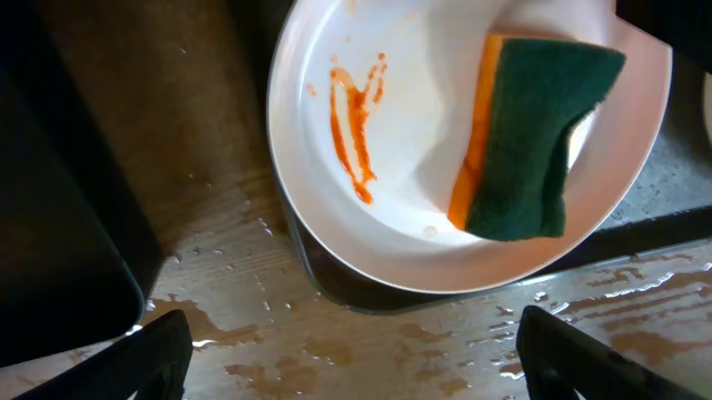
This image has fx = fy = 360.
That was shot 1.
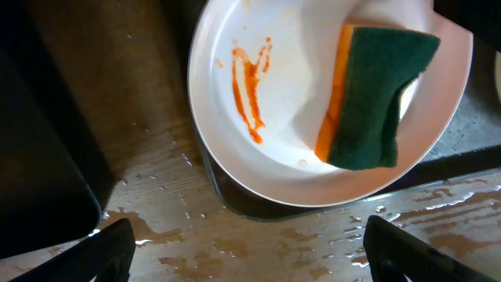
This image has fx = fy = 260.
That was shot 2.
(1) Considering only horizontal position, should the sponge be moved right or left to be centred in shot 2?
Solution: Left.
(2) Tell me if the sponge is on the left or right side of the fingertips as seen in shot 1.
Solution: Right.
